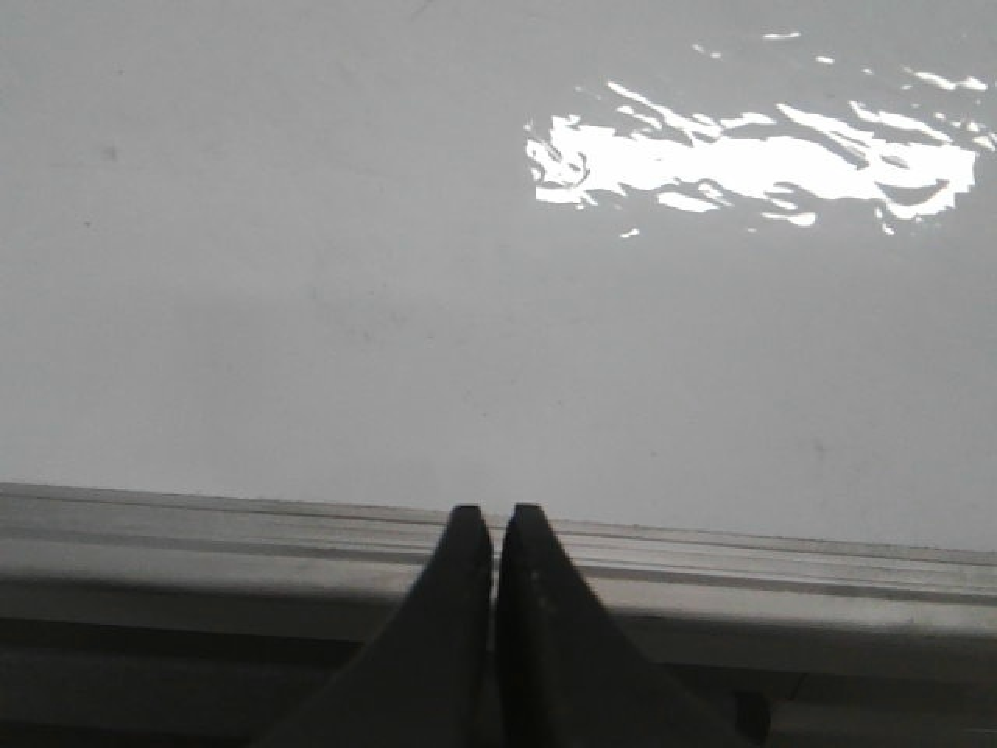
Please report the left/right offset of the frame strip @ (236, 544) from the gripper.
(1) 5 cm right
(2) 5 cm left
2
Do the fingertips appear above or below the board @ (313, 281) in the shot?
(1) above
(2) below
2
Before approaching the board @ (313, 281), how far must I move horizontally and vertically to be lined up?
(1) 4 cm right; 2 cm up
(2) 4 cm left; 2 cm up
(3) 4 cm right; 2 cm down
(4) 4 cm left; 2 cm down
2
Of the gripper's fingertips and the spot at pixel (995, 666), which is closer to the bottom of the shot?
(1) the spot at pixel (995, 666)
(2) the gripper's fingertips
1
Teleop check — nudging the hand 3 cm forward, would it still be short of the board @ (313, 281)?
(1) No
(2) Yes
2
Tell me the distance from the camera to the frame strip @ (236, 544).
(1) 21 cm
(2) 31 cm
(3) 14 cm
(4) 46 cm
3
